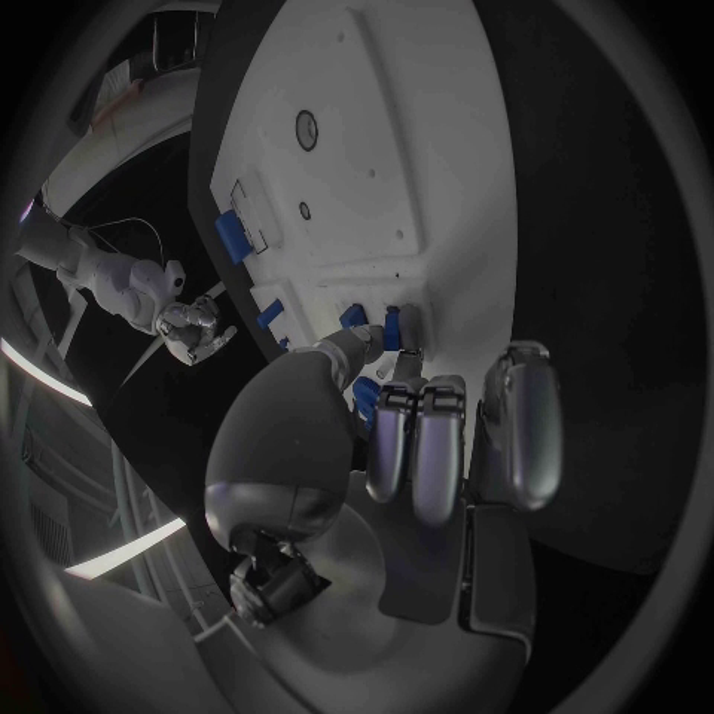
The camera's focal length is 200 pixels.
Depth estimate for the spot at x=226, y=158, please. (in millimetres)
182 millimetres
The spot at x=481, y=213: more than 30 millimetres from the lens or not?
yes
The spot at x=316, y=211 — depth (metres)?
0.14 metres
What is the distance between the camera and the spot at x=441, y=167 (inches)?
3 inches
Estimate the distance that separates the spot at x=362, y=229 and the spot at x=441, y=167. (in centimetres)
6 centimetres
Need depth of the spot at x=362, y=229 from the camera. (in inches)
5 inches
